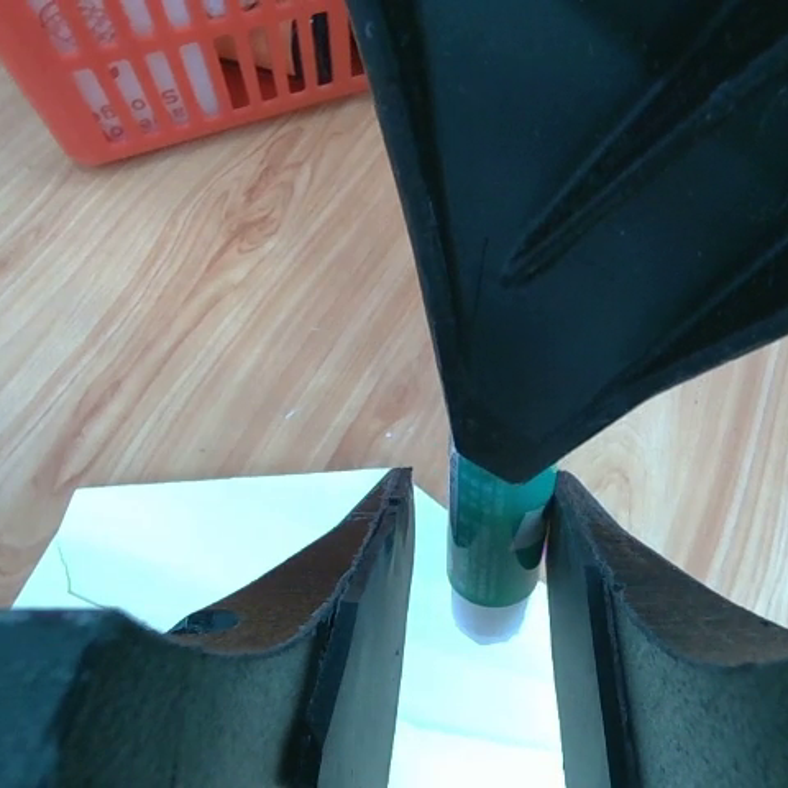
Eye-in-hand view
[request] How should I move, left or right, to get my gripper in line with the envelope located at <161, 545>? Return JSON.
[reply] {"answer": "left"}
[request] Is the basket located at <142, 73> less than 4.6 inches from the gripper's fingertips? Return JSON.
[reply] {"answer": false}
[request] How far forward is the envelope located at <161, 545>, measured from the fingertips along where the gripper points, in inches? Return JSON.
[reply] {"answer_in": 1.5}
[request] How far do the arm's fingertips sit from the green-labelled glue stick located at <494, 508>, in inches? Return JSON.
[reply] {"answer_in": 1.2}
